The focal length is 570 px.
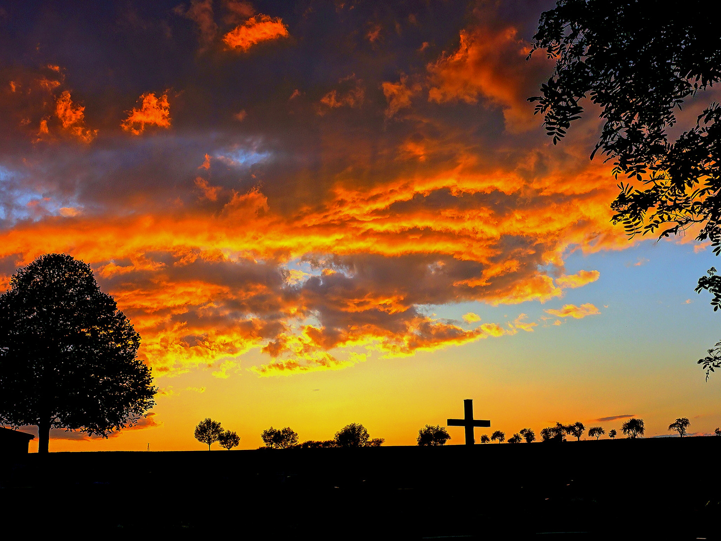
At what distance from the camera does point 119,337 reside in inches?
1610

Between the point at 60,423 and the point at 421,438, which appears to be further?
the point at 421,438

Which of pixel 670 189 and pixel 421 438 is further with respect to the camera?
pixel 421 438

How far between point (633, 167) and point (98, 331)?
123 feet

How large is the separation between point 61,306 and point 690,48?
39.6 metres

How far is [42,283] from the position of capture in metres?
39.5

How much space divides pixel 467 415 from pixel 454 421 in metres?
0.59

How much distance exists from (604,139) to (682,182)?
1.89 meters

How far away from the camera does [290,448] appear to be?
9.92 metres

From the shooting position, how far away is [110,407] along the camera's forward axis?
39.1 meters

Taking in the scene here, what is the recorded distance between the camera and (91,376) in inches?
1526

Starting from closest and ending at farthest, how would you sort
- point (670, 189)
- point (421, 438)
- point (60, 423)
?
point (670, 189)
point (60, 423)
point (421, 438)

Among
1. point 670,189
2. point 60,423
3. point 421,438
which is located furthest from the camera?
point 421,438

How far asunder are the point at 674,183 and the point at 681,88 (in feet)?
6.97

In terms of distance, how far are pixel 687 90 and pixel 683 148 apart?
131 cm

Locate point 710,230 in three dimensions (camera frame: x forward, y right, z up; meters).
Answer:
(12.45, 7.77, 0.88)

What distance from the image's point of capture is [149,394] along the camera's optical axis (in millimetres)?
40498

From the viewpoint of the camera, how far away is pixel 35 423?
37790 millimetres

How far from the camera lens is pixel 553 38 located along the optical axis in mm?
12656

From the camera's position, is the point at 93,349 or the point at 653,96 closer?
the point at 653,96

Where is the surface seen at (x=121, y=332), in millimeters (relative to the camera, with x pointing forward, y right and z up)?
(41088, -17027, -4448)

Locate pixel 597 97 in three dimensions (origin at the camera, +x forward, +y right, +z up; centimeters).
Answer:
(1208, 508, 371)
